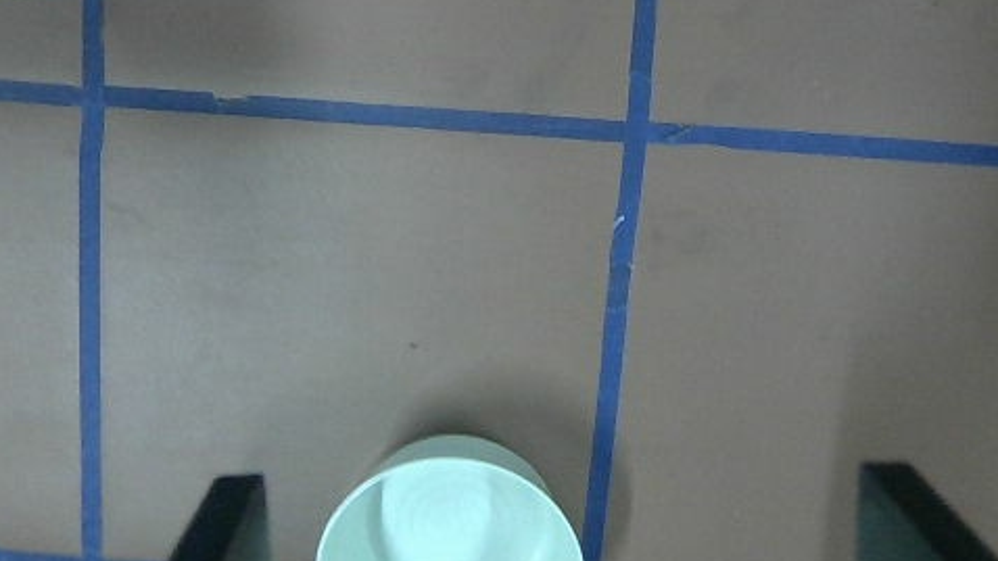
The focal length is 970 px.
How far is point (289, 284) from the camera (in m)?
0.440
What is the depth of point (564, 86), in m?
0.421
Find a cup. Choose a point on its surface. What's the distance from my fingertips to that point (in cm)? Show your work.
Where the fingertips would meet: at (556, 492), depth ≈ 16.0 cm
Cup: at (454, 545), depth ≈ 46.1 cm
Ahead = object depth - fingertip depth = 46.1 - 16.0 = 30.1 cm
Right of the fingertips ≈ -2.6 cm
Down from the fingertips ≈ 13.4 cm
Straight-line distance = √(ahead² + right² + down²) = √(30.1² + (-2.6)² + 13.4²) = 33.1 cm
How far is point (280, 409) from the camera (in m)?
0.450
